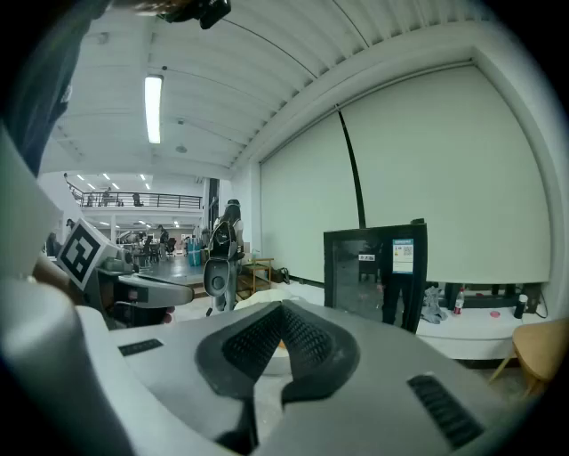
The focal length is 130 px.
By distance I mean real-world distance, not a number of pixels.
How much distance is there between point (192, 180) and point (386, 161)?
781.4cm

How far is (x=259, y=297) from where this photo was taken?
1.440 m

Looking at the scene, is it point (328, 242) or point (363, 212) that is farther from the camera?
point (363, 212)

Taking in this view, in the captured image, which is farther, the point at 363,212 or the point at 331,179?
the point at 331,179

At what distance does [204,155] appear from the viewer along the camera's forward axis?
2.378 m

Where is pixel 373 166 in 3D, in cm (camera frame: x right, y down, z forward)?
(84.8, -62.0, 107.1)

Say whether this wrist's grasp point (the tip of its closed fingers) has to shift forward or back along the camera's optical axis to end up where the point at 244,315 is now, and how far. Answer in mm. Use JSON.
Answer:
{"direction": "back", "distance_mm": 30}

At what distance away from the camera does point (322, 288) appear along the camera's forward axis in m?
1.577

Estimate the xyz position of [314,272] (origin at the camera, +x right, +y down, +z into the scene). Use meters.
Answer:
(0.361, 0.489, 1.588)

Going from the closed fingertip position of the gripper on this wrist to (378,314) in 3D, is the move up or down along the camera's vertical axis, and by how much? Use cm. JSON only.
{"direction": "down", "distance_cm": 24.2}

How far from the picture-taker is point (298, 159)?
175.7 cm

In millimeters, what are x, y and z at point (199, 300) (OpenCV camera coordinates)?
(-1524, 1224, 2023)

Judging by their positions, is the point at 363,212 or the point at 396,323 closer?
the point at 396,323

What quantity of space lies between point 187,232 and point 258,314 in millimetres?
7661

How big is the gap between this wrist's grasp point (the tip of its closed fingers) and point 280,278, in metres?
1.894

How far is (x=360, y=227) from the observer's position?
1.186m

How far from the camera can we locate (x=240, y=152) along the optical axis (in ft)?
8.293

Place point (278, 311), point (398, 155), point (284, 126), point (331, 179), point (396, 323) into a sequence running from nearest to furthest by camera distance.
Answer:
point (278, 311) < point (396, 323) < point (398, 155) < point (331, 179) < point (284, 126)

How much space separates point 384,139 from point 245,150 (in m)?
2.371

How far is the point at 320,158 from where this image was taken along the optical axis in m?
1.492

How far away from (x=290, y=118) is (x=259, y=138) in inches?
28.90

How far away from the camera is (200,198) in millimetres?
6365

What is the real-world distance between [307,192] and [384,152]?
0.968 metres

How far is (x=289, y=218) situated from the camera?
1900 mm

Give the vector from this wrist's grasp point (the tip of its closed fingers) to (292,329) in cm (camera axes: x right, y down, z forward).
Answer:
(1.3, 1.6, -2.2)

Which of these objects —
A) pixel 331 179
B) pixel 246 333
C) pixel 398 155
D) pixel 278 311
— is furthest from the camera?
pixel 331 179

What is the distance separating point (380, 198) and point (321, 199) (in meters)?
0.634
